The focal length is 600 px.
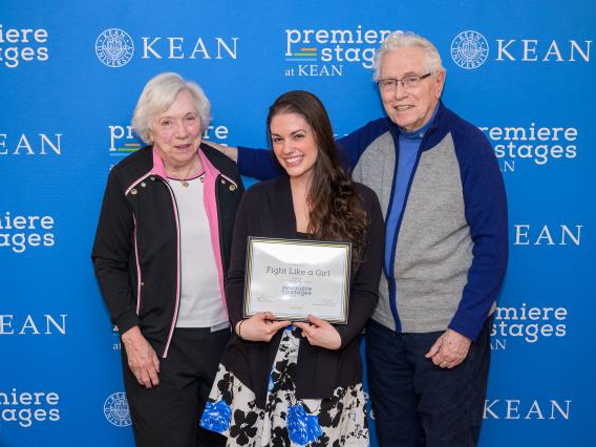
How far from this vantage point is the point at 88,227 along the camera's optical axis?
264cm

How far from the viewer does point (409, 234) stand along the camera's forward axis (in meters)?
2.08

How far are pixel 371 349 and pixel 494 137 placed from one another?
1077 millimetres

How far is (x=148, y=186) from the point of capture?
213 centimetres

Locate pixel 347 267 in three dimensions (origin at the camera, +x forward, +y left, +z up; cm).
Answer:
(188, -16, -14)

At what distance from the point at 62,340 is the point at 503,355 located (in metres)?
2.02

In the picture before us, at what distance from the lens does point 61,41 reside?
8.23 ft

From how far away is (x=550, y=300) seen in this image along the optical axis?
2.72 meters

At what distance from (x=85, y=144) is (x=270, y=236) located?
112 cm

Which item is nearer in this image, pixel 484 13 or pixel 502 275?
pixel 502 275

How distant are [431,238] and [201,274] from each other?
0.83 metres

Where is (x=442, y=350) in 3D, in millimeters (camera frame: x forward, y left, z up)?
(2050, -495, -437)

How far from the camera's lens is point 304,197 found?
1.99 m

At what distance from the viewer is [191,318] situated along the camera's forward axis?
2.17 m

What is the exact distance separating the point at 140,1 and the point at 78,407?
1.84m

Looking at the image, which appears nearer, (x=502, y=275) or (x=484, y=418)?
(x=502, y=275)

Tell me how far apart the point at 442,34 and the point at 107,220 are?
5.17 feet

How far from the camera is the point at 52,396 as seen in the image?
2.73m

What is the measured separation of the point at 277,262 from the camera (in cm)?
189

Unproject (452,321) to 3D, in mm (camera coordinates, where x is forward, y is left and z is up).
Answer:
(2045, -529, -336)

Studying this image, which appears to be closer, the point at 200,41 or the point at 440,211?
the point at 440,211
